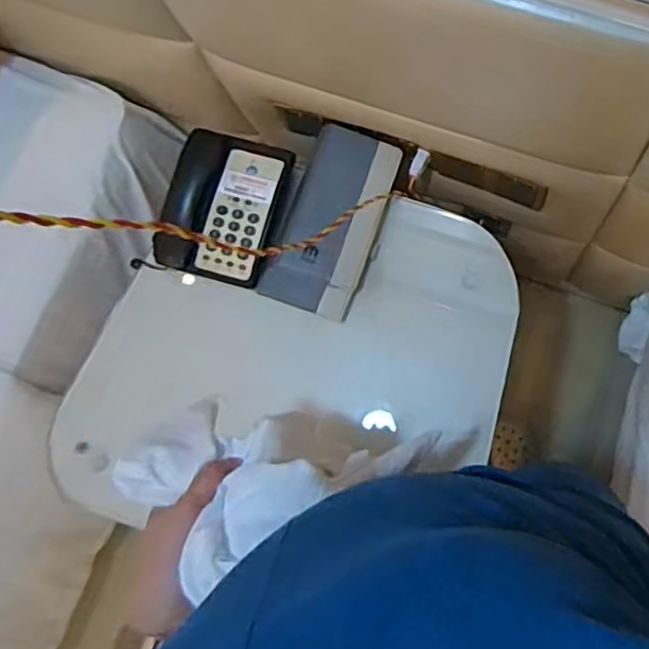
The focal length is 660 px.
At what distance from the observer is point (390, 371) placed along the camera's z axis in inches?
38.39

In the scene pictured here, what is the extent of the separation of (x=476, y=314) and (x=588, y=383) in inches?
23.02

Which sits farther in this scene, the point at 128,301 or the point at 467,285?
the point at 128,301

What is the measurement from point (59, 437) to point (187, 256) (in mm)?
305

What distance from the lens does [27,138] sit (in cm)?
119.7

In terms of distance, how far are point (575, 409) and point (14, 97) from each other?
3.961 feet

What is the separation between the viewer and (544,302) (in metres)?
1.468

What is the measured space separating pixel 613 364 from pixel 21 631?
118.0 cm

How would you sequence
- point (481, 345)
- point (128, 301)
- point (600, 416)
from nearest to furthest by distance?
1. point (481, 345)
2. point (128, 301)
3. point (600, 416)

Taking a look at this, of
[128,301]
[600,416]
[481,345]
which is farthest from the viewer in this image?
[600,416]

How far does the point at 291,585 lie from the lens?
339 mm

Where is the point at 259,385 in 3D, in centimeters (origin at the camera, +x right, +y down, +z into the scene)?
(-7.5, 7.8, 99.6)

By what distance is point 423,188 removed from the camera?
1.066 meters

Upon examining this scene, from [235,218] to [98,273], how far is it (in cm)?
32.0

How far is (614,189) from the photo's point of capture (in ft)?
2.709

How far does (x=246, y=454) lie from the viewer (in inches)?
23.97

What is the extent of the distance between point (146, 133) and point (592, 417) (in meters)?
1.040

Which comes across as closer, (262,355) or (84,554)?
(262,355)

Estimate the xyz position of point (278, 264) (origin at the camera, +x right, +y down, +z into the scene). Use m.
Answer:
(-0.052, -0.092, 0.982)

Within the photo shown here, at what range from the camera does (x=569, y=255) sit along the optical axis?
127.7 centimetres

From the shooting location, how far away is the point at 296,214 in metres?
1.009

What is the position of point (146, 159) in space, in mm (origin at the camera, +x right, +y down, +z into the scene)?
(-289, -297, 1228)

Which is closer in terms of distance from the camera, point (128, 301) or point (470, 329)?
point (470, 329)
